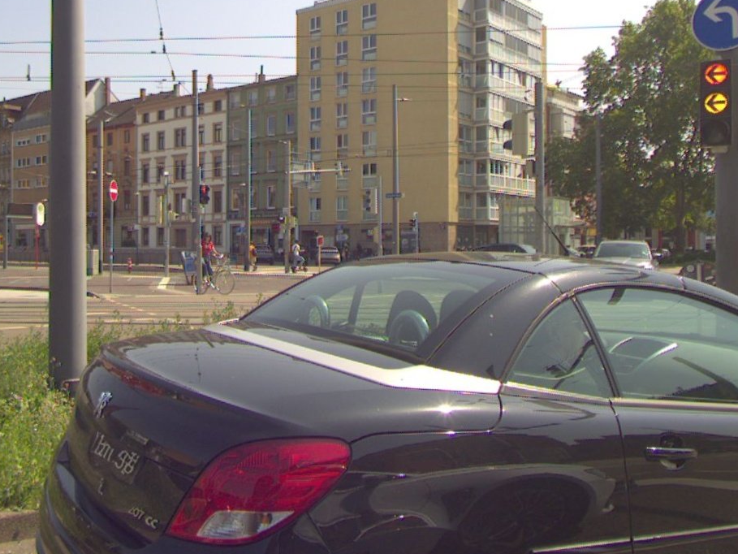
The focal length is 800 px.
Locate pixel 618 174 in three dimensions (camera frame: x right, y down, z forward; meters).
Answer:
(19.66, -8.04, 68.38)

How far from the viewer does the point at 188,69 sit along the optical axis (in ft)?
94.7

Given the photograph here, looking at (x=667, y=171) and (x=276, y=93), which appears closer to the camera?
(x=667, y=171)

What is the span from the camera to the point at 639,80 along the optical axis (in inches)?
2633

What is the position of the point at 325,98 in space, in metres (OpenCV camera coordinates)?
(-4.02, -15.65, 72.66)

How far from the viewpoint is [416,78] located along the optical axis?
67.5 m

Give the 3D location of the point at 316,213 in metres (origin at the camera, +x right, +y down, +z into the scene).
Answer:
(-4.86, -5.60, 73.55)

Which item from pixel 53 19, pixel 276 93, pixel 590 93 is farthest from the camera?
pixel 276 93

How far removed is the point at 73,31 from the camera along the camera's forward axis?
5.66 m

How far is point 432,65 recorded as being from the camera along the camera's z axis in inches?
2625

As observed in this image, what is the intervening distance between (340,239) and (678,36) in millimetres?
52600

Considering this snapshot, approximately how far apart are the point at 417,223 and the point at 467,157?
738 cm

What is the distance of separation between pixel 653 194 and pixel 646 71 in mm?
12266

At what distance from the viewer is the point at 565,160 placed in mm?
66347

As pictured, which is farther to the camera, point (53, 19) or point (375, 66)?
point (375, 66)

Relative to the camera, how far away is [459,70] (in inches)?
2712

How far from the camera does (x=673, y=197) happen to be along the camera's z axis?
226ft

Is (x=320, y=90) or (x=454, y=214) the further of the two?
(x=320, y=90)

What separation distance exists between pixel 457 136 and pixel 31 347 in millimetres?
66077

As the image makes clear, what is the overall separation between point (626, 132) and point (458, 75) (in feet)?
45.6

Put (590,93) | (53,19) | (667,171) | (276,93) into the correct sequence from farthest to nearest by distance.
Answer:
(276,93)
(590,93)
(667,171)
(53,19)

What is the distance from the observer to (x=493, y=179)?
71166 mm

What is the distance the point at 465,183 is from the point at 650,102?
1494cm
